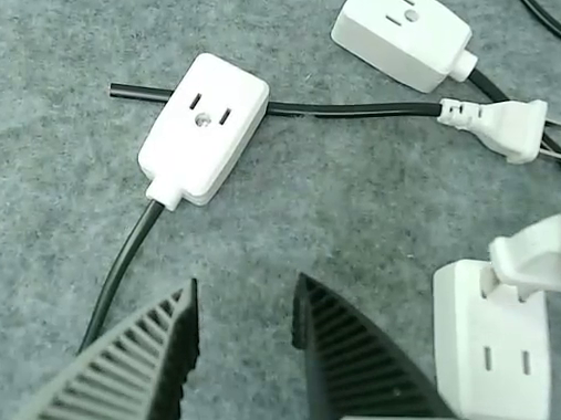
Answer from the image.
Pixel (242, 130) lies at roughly 15 cm from the camera.
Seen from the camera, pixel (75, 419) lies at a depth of 8 cm.
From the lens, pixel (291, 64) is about 18 cm away.
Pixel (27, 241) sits 16 cm from the camera.
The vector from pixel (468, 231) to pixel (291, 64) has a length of 8 cm.
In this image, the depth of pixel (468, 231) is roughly 17 cm.
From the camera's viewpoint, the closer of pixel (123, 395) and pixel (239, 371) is pixel (123, 395).
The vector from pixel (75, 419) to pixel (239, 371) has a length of 8 cm.
